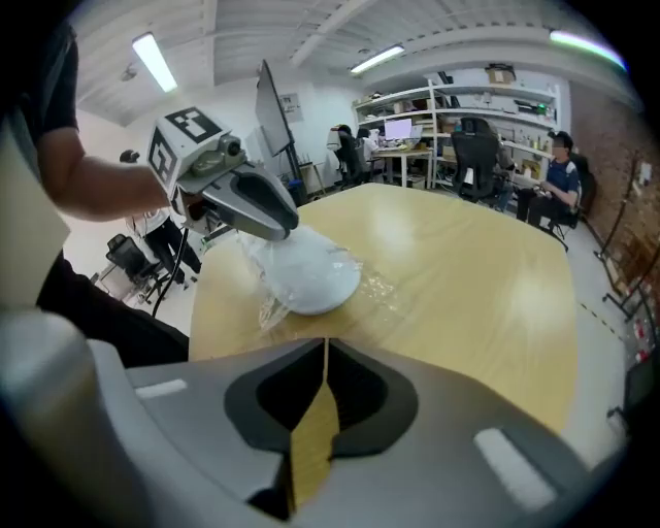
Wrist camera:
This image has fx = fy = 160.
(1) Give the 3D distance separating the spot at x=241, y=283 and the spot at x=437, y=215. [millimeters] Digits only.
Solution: 389
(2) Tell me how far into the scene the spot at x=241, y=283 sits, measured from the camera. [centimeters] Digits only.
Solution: 22.4
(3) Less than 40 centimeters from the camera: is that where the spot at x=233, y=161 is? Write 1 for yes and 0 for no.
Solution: 1
